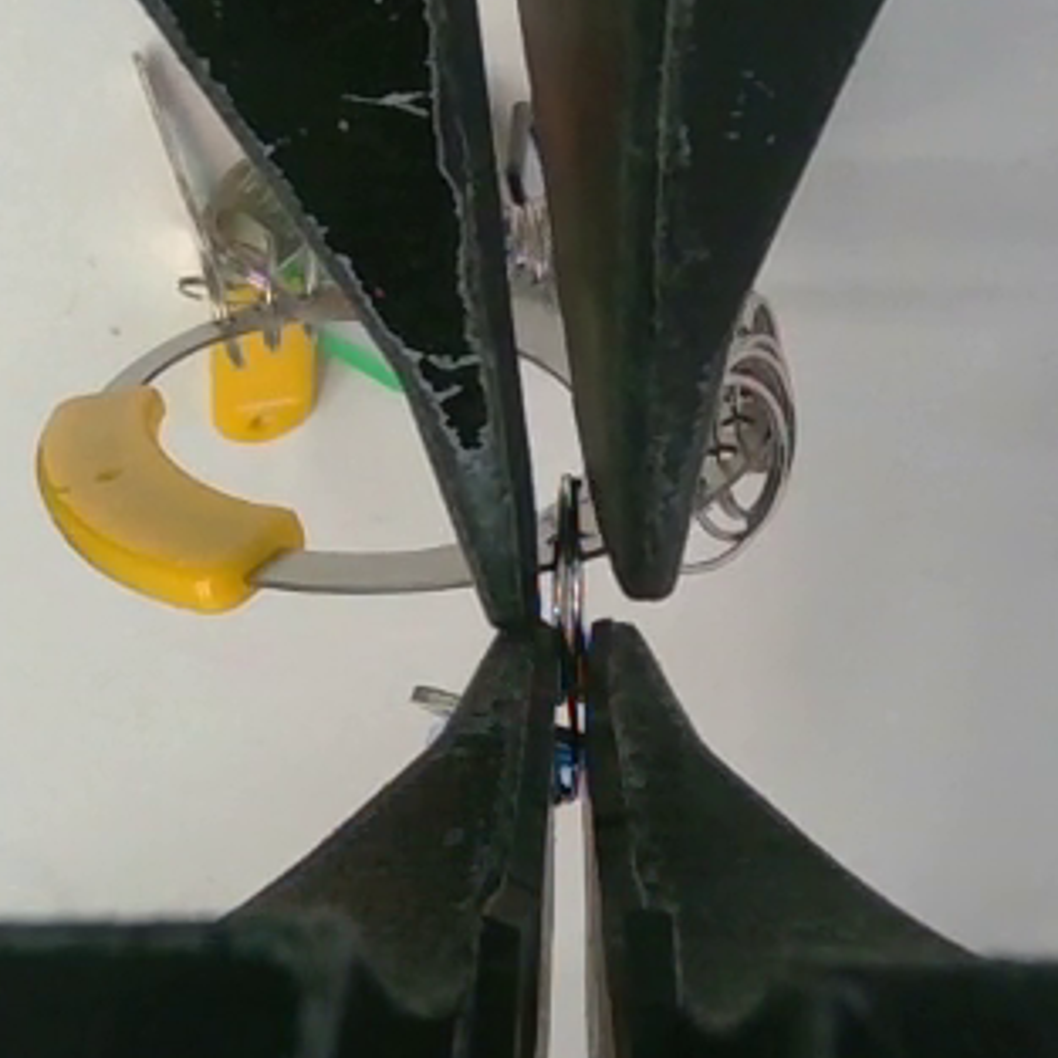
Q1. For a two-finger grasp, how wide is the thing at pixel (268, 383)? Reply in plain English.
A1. For the thing at pixel (268, 383), the width is 2cm.

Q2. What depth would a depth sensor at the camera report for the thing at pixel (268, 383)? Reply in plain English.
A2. From where the picture was taken, the thing at pixel (268, 383) is about 32cm away.

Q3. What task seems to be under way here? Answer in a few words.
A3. Handling rings on a metal loop

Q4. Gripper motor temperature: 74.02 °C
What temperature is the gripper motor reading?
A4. The gripper motor temperature reads 74.02 °C.

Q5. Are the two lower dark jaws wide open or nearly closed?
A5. The two lower jaws are nearly closed, with only a narrow gap between them.

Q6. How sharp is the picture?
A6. The picture is rather soft and slightly blurry, with little fine detail.

